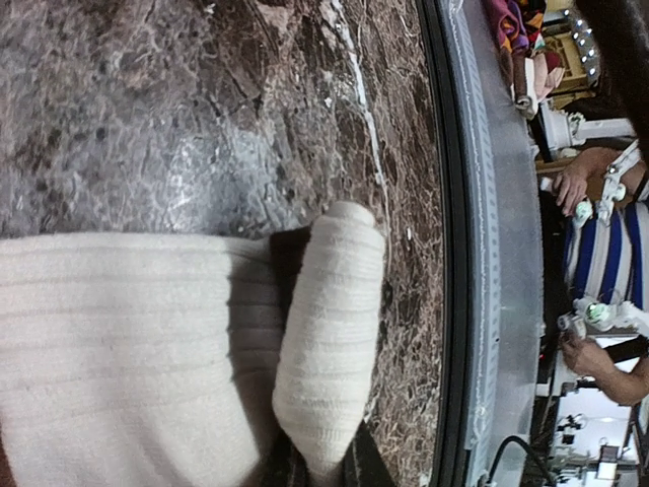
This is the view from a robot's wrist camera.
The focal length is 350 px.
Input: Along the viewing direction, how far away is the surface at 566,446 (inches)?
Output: around 83.7 in
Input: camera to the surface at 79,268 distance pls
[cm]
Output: around 5.4 cm
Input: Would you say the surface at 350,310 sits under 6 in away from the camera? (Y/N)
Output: Y
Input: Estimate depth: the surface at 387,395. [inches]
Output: around 5.4 in
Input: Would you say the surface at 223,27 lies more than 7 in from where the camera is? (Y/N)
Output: N
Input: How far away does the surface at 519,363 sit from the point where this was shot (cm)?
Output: around 36.4 cm
